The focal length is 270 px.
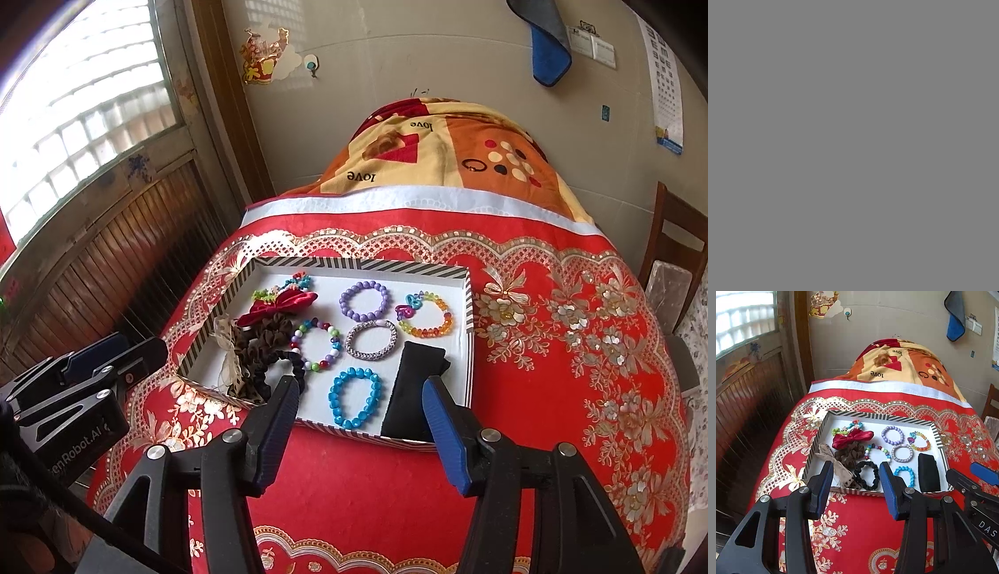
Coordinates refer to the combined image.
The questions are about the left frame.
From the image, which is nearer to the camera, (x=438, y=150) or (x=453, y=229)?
(x=453, y=229)

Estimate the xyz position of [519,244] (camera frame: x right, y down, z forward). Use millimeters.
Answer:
(253, -106, 357)

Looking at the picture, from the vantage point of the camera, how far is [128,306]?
0.415m

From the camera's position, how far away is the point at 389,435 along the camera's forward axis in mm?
216

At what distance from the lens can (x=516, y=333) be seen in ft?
0.964

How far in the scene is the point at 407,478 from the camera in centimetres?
21.1

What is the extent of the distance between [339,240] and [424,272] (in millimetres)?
150

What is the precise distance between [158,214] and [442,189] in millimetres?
584

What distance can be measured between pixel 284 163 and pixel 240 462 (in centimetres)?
86.4

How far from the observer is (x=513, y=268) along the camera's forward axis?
1.160 ft

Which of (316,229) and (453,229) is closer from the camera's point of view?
(453,229)

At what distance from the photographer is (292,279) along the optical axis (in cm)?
40.7

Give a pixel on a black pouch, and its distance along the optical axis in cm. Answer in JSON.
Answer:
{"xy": [412, 391], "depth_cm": 24.0}

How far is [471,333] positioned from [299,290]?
0.236 m

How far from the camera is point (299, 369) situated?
292 mm

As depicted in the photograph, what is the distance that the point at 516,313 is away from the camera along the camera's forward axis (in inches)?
12.37

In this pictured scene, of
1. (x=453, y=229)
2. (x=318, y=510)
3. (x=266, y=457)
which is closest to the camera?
(x=266, y=457)

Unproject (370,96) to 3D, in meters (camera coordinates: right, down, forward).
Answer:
(0.038, -0.553, 0.536)
